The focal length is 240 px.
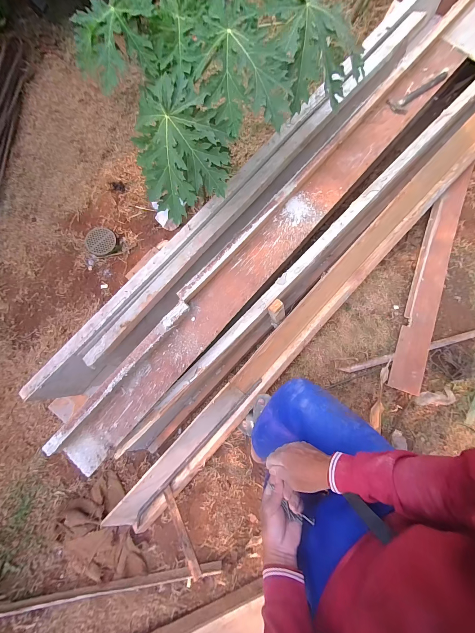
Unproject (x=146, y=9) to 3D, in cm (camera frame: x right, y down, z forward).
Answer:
(-22.5, -76.2, 60.0)

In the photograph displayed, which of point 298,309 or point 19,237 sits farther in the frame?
point 19,237

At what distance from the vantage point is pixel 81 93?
5.099ft

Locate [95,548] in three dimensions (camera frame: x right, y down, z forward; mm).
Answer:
(-628, 1027, 1067)

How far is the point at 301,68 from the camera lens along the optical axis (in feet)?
2.250

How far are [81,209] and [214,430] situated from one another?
147.8 centimetres

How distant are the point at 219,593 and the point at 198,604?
0.331 ft

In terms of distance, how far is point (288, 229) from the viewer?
39.49 inches

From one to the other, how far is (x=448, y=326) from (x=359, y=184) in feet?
3.176

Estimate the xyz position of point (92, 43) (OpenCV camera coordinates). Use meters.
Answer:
(-0.357, -0.672, 0.593)

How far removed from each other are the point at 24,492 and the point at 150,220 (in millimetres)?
1537

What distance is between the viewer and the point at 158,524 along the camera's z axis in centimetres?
110.8

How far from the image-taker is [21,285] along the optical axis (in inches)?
53.62

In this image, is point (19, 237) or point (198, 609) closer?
point (198, 609)

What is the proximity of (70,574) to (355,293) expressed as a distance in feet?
6.468

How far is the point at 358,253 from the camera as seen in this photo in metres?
1.214

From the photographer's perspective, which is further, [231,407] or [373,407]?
[373,407]

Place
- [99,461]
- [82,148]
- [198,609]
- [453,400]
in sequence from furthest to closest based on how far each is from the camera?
[82,148]
[453,400]
[198,609]
[99,461]

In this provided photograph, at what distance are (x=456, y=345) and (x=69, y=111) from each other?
2684mm

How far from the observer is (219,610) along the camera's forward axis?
1.048 metres

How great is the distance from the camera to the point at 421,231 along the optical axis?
151.1cm

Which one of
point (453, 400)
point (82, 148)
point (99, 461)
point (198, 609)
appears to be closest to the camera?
point (99, 461)

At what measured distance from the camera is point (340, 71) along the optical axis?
2.389 feet
